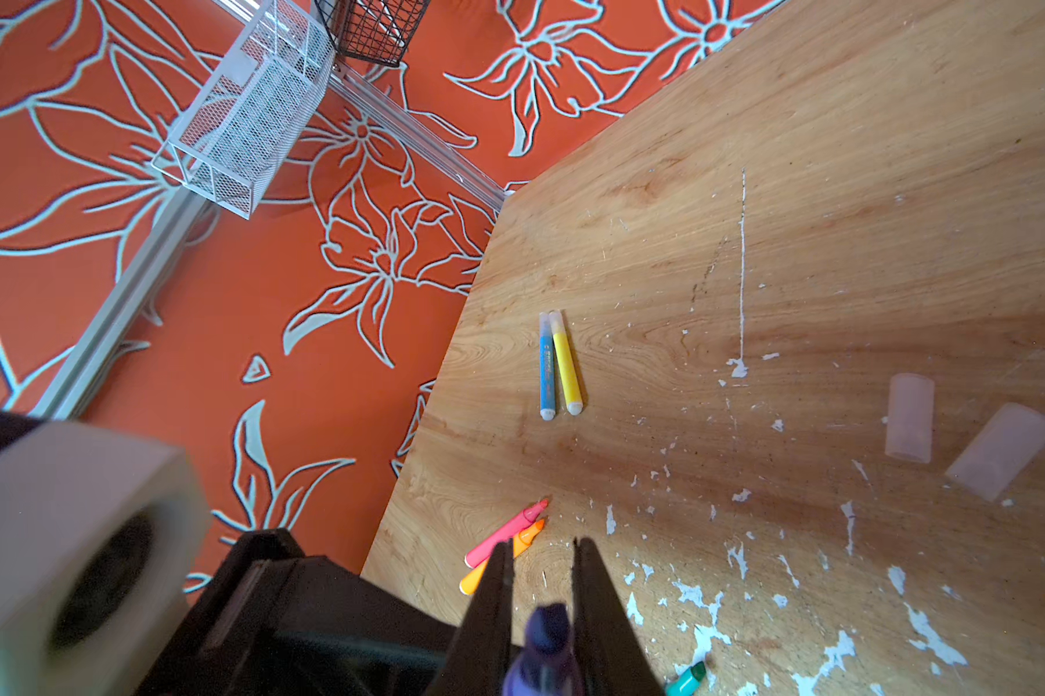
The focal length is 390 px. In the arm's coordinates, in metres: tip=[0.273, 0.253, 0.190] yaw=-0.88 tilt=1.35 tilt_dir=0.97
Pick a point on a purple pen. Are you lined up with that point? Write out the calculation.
Purple pen: at (543, 673)
Going straight down, the gripper lands at: (838, 632)
Gap right in the image: about 0.005 m (measured in the arm's xy plane; from this camera angle, the point appears left of the landing spot)
Gap up in the image: about -0.021 m
Image right, in the arm's axes = (cos(yaw), sin(yaw)) = (cos(-0.88), sin(-0.88)) = (0.637, -0.771)
Image up, in the arm's axes = (-sin(yaw), cos(yaw)) = (0.771, 0.637)
Move = gap right * image right + gap up * image up = 0.005 * (0.637, -0.771) + (-0.021) * (0.771, 0.637) = (-0.013, -0.017) m
Target = tip + move = (0.273, 0.253) + (-0.013, -0.017) = (0.260, 0.236) m
Length of the move = sqrt((-0.013)^2 + (-0.017)^2) = 0.021 m
Lined up (within 0.02 m)? 0.021 >= 0.02, so no
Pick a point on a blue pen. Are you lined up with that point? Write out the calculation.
Blue pen: at (547, 399)
Going straight down, the gripper lands at: (838, 632)
Gap right in the image: about -0.176 m
Gap up in the image: about 0.201 m
Image right, in the arm's axes = (cos(yaw), sin(yaw)) = (cos(-0.88), sin(-0.88)) = (0.637, -0.771)
Image up, in the arm's axes = (-sin(yaw), cos(yaw)) = (0.771, 0.637)
Move = gap right * image right + gap up * image up = -0.176 * (0.637, -0.771) + 0.201 * (0.771, 0.637) = (0.043, 0.264) m
Target = tip + move = (0.273, 0.253) + (0.043, 0.264) = (0.316, 0.517) m
Length of the move = sqrt(0.043^2 + 0.264^2) = 0.267 m
Lined up (within 0.02 m)? 0.267 >= 0.02, so no
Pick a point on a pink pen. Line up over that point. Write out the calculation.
Pink pen: at (528, 515)
Going straight down, the gripper lands at: (838, 632)
Gap right in the image: about -0.208 m
Gap up in the image: about 0.102 m
Image right, in the arm's axes = (cos(yaw), sin(yaw)) = (cos(-0.88), sin(-0.88)) = (0.637, -0.771)
Image up, in the arm's axes = (-sin(yaw), cos(yaw)) = (0.771, 0.637)
Move = gap right * image right + gap up * image up = -0.208 * (0.637, -0.771) + 0.102 * (0.771, 0.637) = (-0.054, 0.225) m
Target = tip + move = (0.273, 0.253) + (-0.054, 0.225) = (0.219, 0.478) m
Length of the move = sqrt((-0.054)^2 + 0.225^2) = 0.231 m
Lined up before the move (within 0.02 m)? 0.231 >= 0.02, so no
